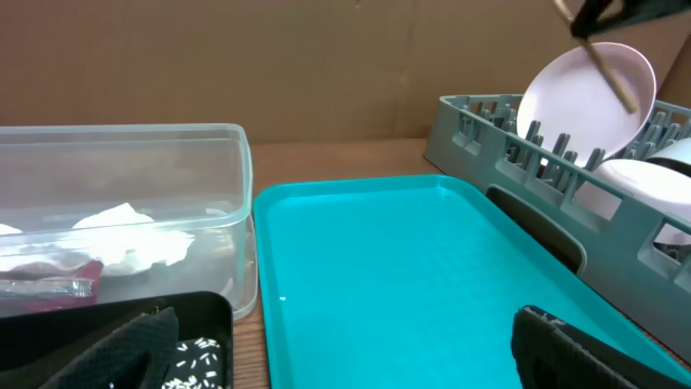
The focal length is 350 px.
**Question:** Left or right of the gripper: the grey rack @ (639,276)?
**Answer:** Right

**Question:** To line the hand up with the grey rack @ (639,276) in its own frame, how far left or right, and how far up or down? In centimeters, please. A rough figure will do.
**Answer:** Right: 27 centimeters, then down: 14 centimeters

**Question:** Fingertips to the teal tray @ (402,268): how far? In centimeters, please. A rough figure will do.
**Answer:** 27 centimeters

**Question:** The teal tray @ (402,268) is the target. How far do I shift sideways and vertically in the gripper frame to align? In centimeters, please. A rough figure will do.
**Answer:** Right: 6 centimeters, then down: 15 centimeters

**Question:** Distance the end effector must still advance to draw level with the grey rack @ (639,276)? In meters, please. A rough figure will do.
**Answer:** 0.19 meters

